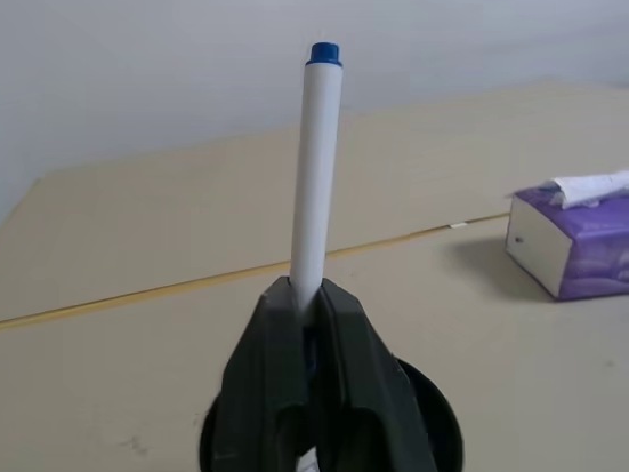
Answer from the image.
Question: how long is the thing, the white marker
[centimetres]
Answer: approx. 6.8 centimeters

Question: how far away is the white marker from the camera in this shot
[centimetres]
Answer: approx. 11.5 centimeters

